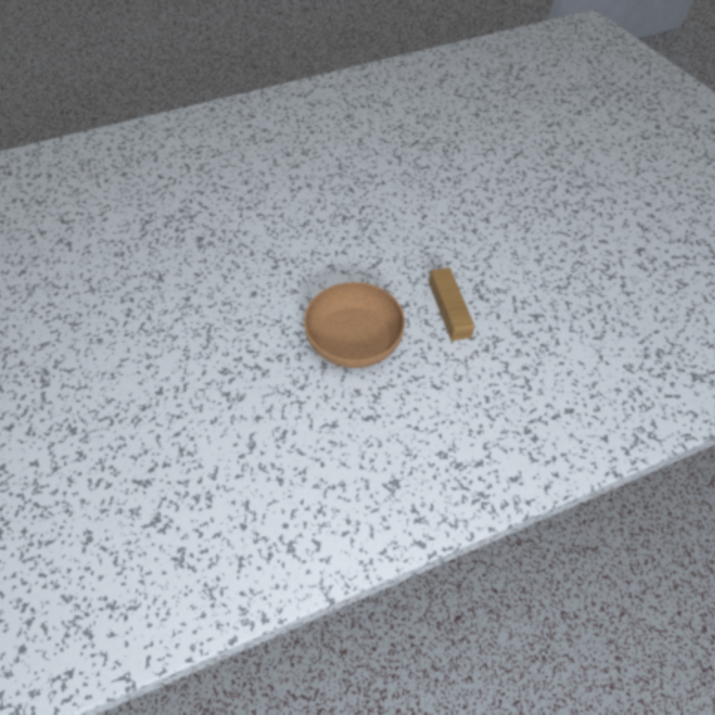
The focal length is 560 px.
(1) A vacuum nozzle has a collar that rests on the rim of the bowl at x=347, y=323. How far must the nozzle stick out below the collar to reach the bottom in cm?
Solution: 2.2 centimeters
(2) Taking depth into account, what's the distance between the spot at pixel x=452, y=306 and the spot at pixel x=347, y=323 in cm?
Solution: 9.5 centimeters
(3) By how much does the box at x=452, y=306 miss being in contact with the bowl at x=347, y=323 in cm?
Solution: 4.2 centimeters
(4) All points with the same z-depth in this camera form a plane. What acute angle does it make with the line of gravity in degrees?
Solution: 56°
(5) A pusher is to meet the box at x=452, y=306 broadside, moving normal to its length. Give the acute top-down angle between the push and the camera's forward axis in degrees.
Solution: 78°
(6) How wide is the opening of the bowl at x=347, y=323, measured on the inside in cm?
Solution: 8.4 centimeters
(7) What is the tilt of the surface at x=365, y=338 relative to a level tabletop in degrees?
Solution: 0°
